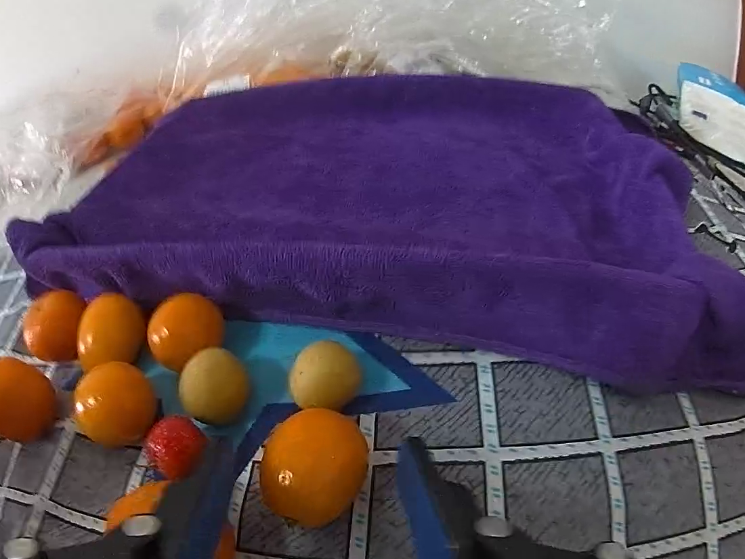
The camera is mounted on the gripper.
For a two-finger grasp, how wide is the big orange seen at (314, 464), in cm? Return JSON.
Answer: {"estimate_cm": 3.0}
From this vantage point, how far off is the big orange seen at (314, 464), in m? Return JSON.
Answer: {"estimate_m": 0.109}
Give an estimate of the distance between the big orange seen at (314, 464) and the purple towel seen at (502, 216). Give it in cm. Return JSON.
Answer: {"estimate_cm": 15.4}
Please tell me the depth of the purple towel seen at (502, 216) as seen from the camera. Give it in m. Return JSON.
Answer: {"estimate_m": 0.188}
